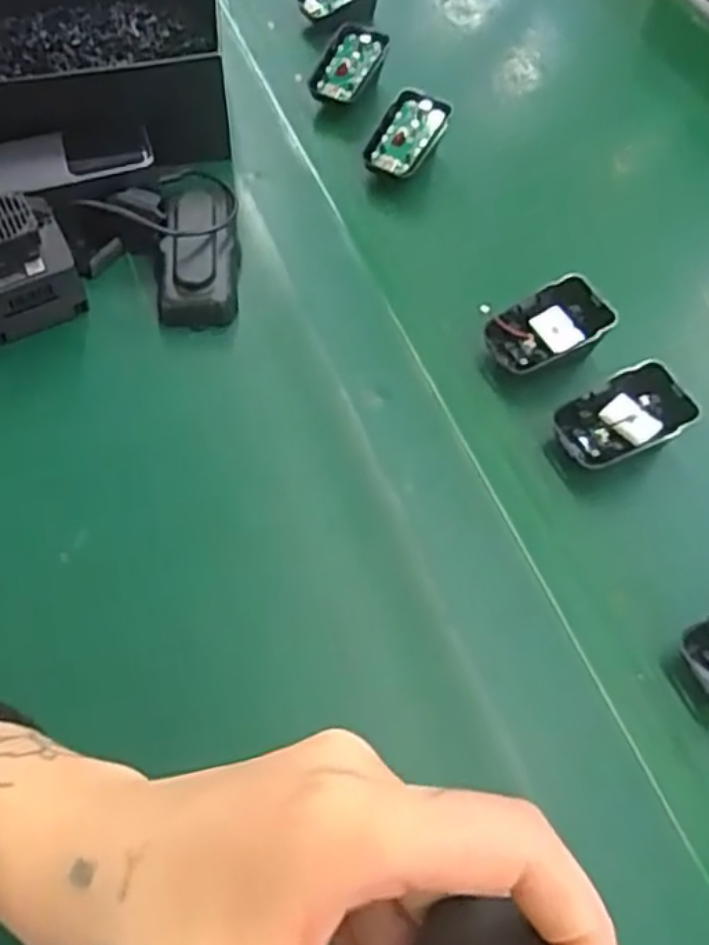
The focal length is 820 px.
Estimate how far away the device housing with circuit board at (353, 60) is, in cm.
64.0
